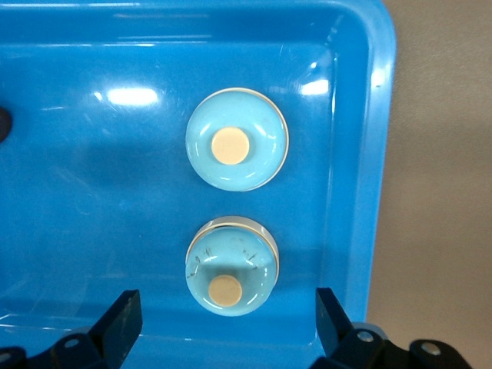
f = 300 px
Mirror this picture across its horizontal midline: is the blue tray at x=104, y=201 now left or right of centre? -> Left
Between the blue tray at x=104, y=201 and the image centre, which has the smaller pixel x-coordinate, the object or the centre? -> The object
